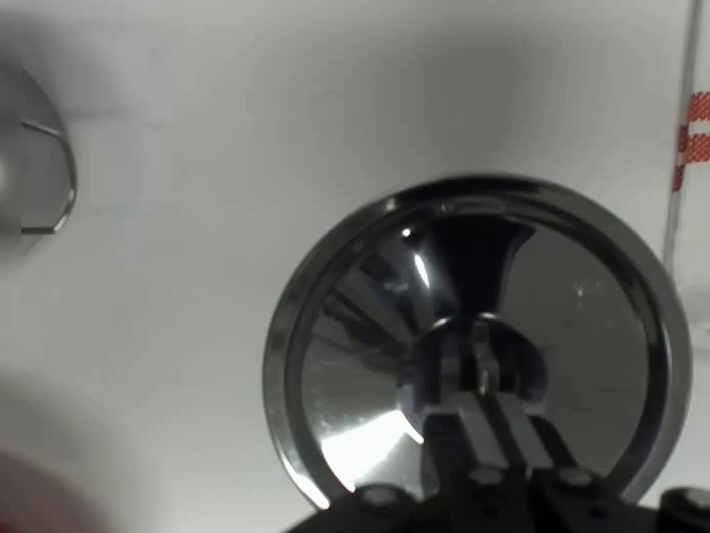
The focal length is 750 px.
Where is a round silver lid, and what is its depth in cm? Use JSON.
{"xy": [494, 250], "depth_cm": 17.3}
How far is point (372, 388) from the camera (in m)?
0.18
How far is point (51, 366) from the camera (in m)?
0.31
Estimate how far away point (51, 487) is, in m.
0.33
